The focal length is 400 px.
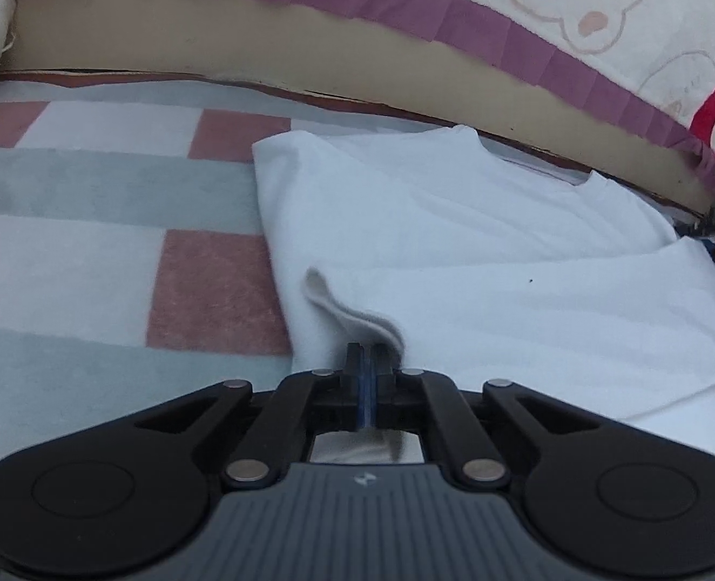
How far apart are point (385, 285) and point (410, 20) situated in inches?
9.36

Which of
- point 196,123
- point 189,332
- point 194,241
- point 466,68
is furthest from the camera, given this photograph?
point 466,68

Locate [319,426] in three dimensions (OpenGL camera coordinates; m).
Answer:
(-0.010, -0.035, -0.100)

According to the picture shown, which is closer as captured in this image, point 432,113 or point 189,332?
point 189,332

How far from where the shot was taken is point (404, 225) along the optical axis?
0.725 ft

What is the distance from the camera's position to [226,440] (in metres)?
0.079

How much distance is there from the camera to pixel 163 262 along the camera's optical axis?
0.604 feet

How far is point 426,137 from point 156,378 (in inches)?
10.32

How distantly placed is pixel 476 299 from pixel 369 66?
0.229 metres

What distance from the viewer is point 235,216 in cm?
21.6

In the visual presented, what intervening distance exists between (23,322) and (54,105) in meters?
0.200

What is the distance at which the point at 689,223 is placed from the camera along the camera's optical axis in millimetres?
488

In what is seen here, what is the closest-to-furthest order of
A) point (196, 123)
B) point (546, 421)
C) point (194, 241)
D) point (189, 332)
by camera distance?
point (546, 421)
point (189, 332)
point (194, 241)
point (196, 123)

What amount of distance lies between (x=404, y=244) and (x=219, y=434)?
0.513 ft

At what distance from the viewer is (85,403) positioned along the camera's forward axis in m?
0.133

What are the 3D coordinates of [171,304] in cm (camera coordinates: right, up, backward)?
(-8.7, -0.7, -17.3)

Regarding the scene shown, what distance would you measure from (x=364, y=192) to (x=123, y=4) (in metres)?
0.260

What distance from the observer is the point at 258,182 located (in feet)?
0.729

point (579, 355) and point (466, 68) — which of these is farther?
point (466, 68)

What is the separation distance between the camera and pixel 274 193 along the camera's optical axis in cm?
20.9

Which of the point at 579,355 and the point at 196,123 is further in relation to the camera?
the point at 196,123

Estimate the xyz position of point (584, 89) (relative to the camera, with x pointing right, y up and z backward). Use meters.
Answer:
(0.237, 0.206, -0.332)

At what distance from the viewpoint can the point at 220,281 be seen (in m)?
0.189
